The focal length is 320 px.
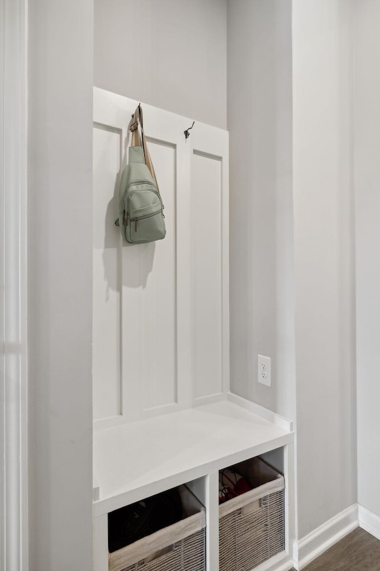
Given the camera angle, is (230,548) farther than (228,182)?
No

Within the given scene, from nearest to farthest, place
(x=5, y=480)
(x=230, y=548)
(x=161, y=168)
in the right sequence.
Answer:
(x=5, y=480)
(x=230, y=548)
(x=161, y=168)

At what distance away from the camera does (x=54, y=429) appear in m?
0.83

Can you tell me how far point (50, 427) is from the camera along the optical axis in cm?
82

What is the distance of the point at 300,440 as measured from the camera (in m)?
1.31

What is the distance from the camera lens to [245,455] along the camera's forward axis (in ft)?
3.83

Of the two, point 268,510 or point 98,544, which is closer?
point 98,544

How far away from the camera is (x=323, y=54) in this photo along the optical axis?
1413 millimetres

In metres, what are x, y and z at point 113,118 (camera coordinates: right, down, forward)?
(-0.31, -0.68, 1.32)

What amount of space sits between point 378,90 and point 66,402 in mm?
1739

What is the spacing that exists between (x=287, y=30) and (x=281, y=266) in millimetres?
962

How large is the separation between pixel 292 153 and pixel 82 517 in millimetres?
1414

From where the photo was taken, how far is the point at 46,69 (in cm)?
81

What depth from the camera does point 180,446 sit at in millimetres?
1182

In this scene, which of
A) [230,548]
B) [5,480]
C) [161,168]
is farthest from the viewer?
[161,168]

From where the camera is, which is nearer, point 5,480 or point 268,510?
point 5,480

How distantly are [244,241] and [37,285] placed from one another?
102 cm

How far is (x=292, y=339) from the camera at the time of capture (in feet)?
4.27

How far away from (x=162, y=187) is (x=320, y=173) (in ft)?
2.28

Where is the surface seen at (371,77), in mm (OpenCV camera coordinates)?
(817, -935, 1455)

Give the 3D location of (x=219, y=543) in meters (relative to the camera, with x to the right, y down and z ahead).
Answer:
(0.11, 0.91, 1.14)

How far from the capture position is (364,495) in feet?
4.88

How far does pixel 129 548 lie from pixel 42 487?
14.2 inches
